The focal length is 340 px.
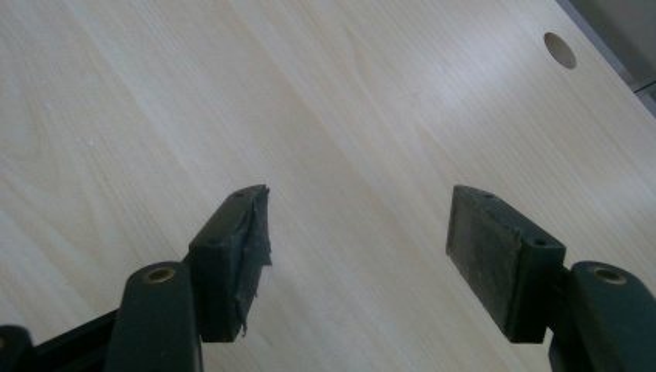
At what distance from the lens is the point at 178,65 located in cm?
17.9

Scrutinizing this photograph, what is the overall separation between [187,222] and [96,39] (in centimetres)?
10.3

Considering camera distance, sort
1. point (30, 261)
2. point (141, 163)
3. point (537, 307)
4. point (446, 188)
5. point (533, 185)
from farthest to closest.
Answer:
point (533, 185) > point (446, 188) > point (141, 163) > point (30, 261) > point (537, 307)

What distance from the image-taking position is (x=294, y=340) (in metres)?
0.15

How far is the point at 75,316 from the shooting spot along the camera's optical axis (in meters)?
0.13

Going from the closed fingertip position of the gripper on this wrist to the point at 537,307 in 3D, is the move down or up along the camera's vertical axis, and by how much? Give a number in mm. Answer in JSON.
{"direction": "down", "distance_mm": 20}

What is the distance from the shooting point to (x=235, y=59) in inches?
7.65

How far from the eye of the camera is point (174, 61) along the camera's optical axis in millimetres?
179

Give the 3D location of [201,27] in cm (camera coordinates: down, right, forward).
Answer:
(-9.1, -7.2, 19.2)

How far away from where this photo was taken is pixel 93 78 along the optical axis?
15.9 cm

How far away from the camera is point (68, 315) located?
0.13 meters

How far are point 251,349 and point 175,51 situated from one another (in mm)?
156

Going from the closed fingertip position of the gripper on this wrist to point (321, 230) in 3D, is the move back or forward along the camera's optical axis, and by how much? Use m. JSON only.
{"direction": "forward", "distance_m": 0.067}

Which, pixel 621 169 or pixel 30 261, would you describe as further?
pixel 621 169

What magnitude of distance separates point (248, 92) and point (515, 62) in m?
0.27

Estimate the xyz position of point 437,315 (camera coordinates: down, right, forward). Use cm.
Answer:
(7.4, 6.2, 19.0)

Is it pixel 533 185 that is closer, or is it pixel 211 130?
pixel 211 130

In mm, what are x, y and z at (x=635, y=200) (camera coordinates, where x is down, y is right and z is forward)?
(15, 297, 322)

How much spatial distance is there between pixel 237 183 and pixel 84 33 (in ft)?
0.34

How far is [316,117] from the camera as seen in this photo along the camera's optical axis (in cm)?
20.3

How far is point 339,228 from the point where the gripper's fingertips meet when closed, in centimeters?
7.4

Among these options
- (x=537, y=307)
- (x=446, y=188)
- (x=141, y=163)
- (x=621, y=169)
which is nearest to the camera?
(x=537, y=307)

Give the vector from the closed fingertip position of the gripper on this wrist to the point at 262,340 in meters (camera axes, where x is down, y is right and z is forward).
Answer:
(0.062, -0.038, 0.037)

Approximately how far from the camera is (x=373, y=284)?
181mm

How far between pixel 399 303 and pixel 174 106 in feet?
0.52

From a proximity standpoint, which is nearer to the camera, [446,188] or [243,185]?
[243,185]

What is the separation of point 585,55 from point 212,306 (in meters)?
0.49
